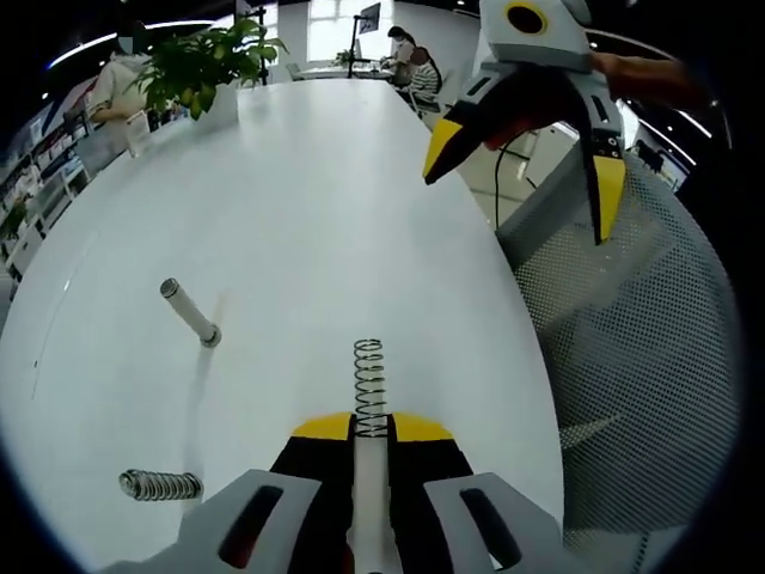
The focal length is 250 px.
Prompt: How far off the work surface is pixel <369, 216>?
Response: It's 0.0 cm up.

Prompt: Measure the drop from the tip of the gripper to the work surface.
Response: The drop is 1.8 cm.

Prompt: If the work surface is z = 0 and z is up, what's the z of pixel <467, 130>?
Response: It's 10.7 cm up.

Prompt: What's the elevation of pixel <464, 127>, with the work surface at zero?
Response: Its height is 10.9 cm.

